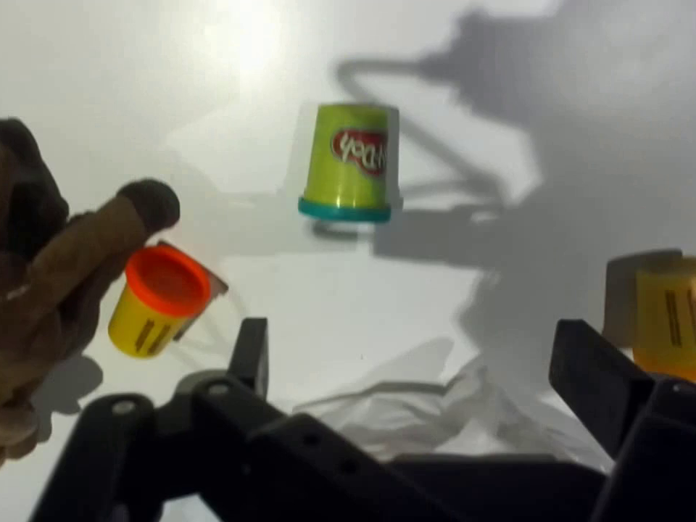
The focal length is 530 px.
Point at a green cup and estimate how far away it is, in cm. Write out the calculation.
Location: (346, 180)
Opposite edges: (343, 221), (348, 103)
Size in the image = √((348 − 343)² + (221 − 103)²) = 118 px
Real size ≈ 6.0 cm
Depth = focal length × real size / size in the image = 530 × 6.0 / 118 = 26.9 cm
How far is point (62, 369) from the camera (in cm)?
39.3
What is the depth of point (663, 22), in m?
0.267
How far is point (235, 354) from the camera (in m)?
0.133
